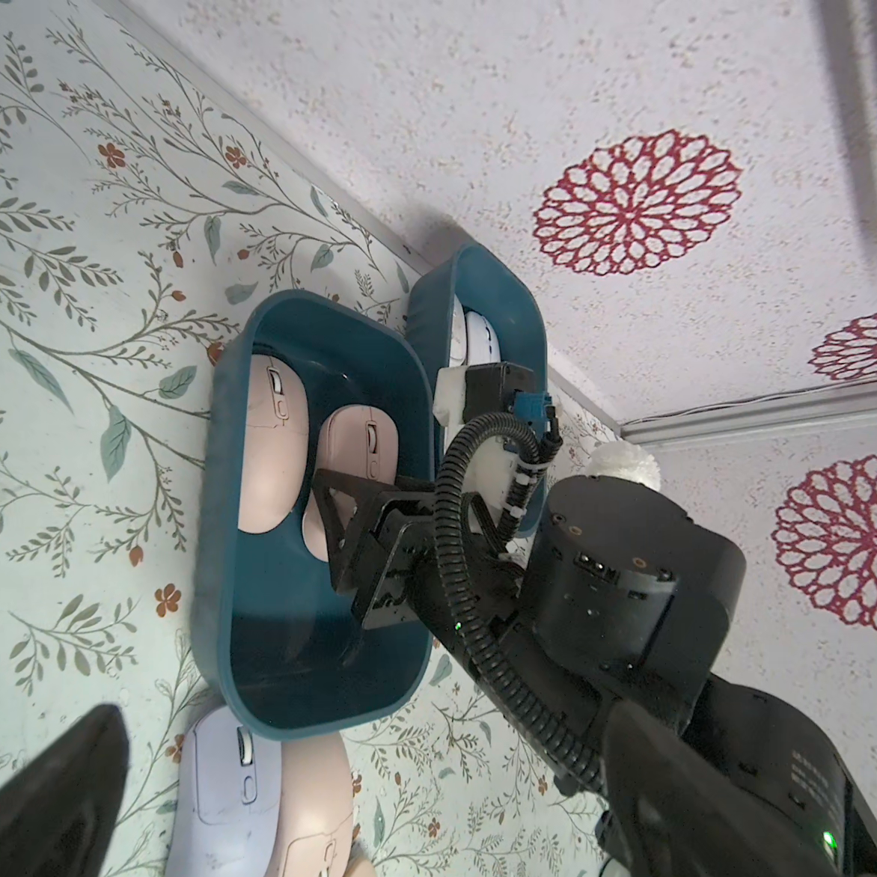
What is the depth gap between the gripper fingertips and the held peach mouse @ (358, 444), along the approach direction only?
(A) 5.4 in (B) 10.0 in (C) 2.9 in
(B)
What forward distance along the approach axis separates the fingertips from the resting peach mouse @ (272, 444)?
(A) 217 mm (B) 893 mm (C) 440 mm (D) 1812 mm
(A)
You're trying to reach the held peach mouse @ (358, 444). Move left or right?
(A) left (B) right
(A)
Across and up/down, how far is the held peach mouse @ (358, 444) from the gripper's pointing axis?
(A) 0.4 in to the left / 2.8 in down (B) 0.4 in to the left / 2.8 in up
(A)
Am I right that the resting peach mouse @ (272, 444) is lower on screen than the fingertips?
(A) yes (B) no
(B)
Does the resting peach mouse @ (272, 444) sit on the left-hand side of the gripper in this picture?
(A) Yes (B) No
(A)
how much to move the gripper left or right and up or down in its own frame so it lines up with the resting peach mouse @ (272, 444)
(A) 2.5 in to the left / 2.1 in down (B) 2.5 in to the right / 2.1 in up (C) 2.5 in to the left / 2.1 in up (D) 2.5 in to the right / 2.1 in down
(A)
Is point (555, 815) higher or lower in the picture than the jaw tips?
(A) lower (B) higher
(A)
